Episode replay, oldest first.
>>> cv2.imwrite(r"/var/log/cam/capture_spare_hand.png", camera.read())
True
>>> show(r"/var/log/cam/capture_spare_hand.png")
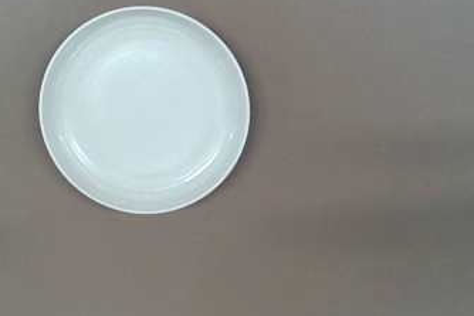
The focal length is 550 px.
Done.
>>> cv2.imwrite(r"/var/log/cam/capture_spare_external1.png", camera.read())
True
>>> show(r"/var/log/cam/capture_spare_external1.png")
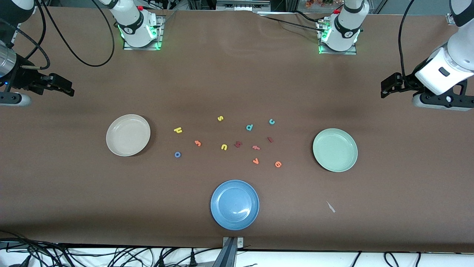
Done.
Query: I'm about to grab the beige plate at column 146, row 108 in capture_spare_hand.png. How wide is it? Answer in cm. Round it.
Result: 20 centimetres
